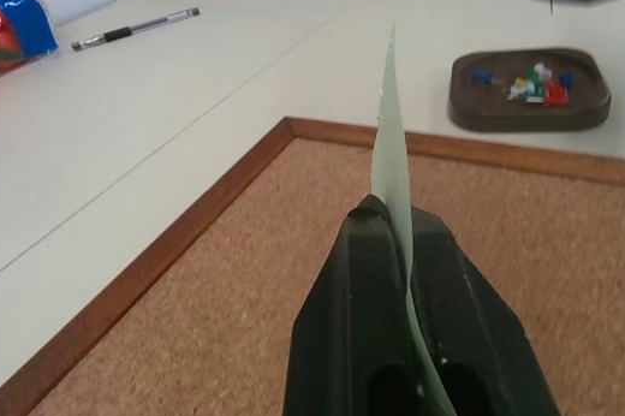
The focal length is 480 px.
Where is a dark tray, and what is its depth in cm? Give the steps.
Position in the image: (480, 106)
Endpoints: (450, 89), (608, 89)
Span in pixels = 608 - 450 = 158 px
Real span ~ 8.7 cm
Depth = focal length * real span / span in pixels = 480 * 8.7 / 158 = 26.4 cm
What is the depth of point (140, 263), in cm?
20.6
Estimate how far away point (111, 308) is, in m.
0.19
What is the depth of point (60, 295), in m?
0.22
